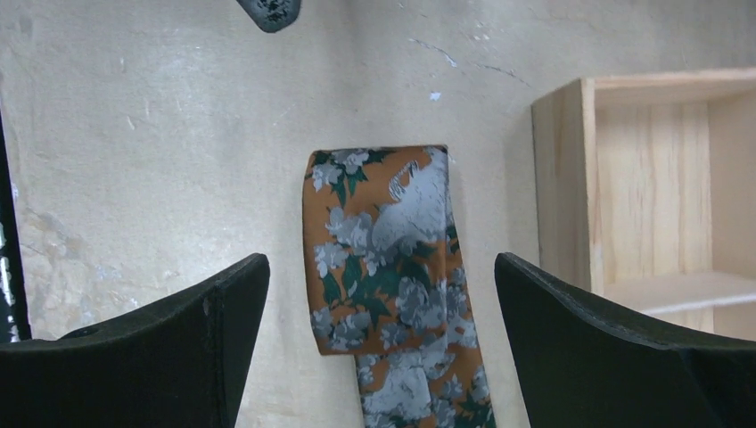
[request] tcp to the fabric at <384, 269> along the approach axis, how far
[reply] Something like 0.6 centimetres.
